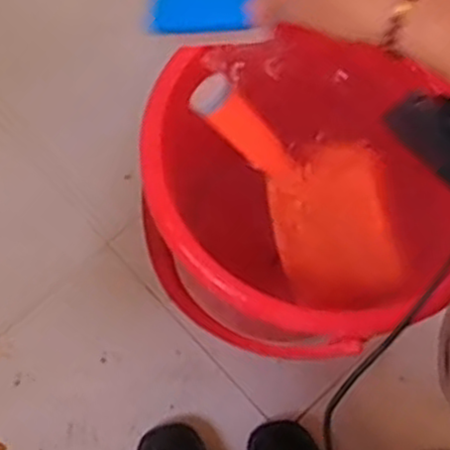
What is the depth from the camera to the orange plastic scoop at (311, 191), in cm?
65.5
